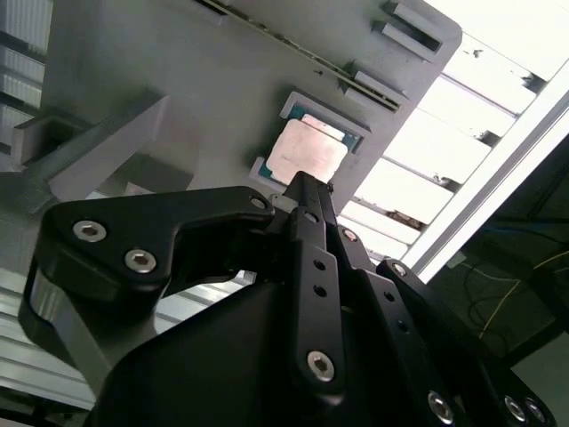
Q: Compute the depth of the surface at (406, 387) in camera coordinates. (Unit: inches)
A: Estimated at 2.6 inches.
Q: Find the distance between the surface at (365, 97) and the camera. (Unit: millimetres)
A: I'd say 197 millimetres.
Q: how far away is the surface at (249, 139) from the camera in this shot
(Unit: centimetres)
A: 23.7 centimetres, roughly.
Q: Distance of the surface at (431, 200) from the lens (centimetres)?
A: 26.3 centimetres from the camera.
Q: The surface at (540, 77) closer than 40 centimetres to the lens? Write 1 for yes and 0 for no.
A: 1
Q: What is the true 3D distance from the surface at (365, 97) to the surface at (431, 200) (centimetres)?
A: The distance is about 10.8 centimetres.
